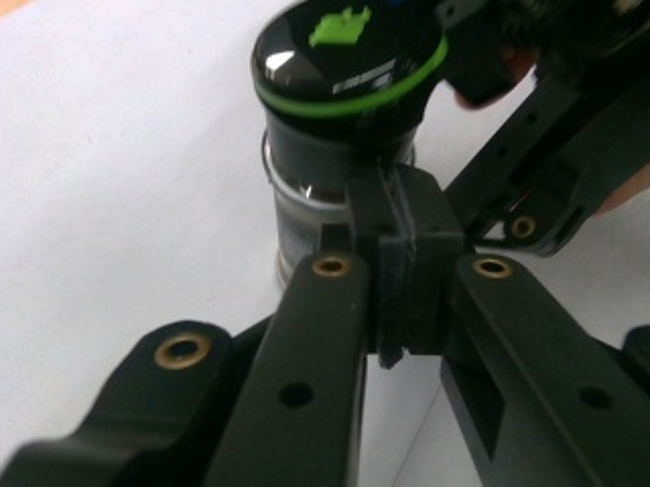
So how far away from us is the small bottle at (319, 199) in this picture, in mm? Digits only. 107
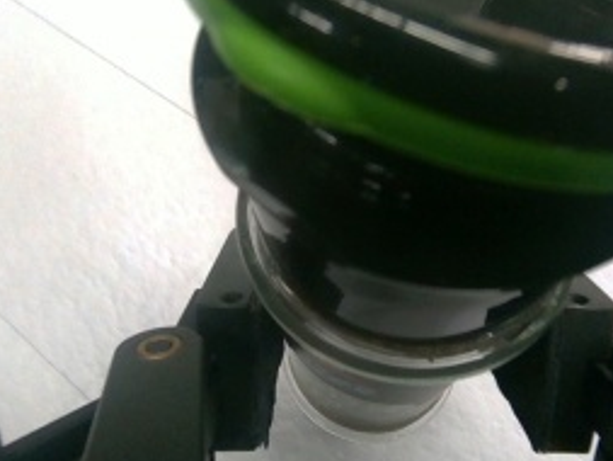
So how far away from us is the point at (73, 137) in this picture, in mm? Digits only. 197
